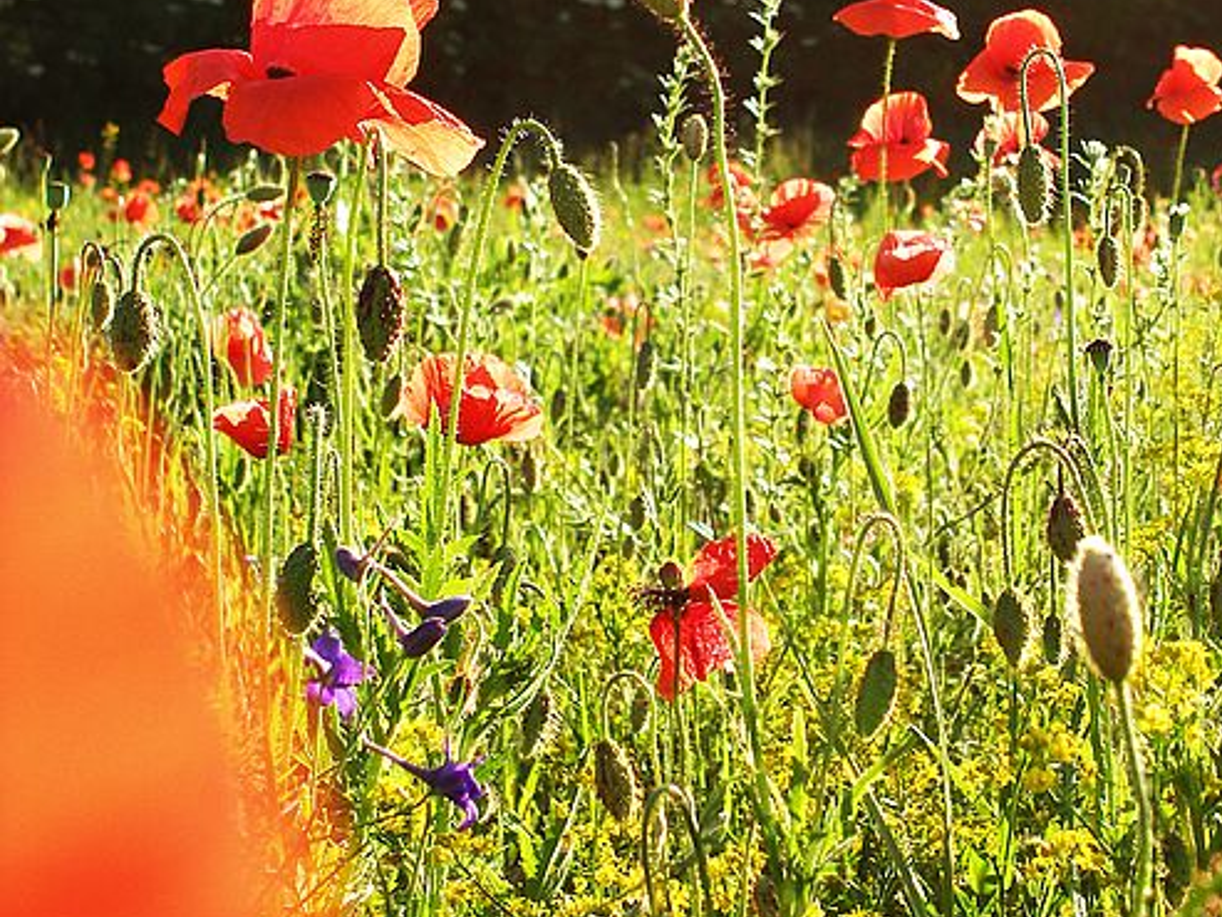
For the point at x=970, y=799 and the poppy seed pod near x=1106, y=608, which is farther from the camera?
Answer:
point at x=970, y=799
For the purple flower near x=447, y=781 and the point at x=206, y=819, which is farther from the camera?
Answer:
purple flower near x=447, y=781
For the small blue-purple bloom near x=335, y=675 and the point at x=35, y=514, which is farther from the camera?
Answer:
small blue-purple bloom near x=335, y=675
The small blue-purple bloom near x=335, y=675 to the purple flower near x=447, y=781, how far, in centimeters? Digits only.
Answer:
7.4
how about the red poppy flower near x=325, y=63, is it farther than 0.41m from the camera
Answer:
Yep.
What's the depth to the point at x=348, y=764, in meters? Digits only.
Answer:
0.674
